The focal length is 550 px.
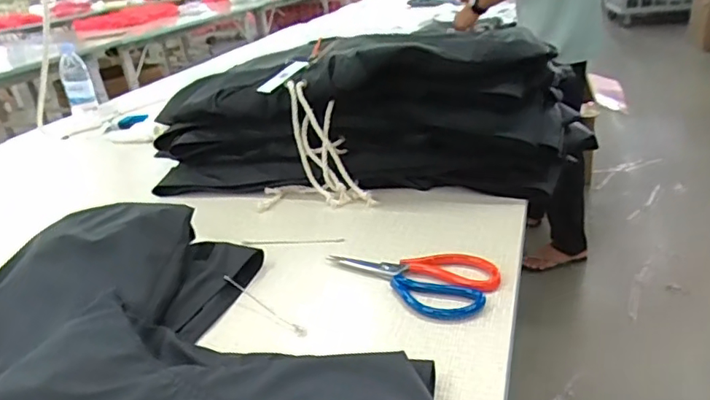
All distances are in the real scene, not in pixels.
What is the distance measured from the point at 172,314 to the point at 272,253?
13.4cm

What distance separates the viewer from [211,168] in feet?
2.908

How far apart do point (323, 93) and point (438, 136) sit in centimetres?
17.2

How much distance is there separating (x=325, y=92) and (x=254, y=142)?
150 mm

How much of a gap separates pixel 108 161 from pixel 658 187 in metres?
2.330

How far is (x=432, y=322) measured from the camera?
52.2 centimetres

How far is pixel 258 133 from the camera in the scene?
83.8 cm

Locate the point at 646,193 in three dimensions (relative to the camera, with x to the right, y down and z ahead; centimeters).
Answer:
(128.5, -2.7, 241.3)

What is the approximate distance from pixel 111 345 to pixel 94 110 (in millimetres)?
1084

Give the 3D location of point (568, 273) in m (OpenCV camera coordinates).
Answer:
(0.774, 0.265, 1.983)

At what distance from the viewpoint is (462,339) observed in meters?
0.500

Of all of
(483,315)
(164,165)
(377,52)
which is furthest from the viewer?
(164,165)

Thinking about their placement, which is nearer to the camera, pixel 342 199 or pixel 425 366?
pixel 425 366

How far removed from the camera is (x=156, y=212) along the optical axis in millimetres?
642

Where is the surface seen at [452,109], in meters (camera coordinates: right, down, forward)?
(0.131, -0.121, 0.739)

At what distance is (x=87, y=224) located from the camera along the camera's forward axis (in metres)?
0.625

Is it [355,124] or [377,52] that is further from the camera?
[355,124]

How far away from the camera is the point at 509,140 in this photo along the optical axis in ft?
2.375

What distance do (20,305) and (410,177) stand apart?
1.640ft

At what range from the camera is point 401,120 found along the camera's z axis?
0.748 metres

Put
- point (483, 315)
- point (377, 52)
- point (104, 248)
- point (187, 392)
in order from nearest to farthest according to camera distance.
1. point (187, 392)
2. point (483, 315)
3. point (104, 248)
4. point (377, 52)

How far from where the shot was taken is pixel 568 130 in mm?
776

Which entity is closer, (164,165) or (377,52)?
(377,52)
